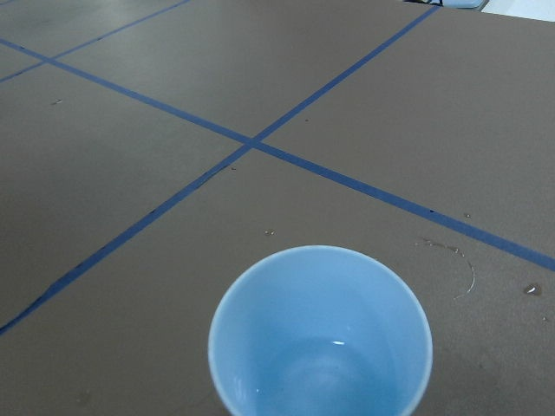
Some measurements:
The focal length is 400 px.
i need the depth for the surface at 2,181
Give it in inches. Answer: Approximately 14.5 inches.
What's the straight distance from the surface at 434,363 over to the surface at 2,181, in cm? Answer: I'd say 38.6 centimetres.
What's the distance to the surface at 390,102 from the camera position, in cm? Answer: 39.7 centimetres from the camera.
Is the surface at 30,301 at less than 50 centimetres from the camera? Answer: yes
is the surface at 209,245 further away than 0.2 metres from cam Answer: yes
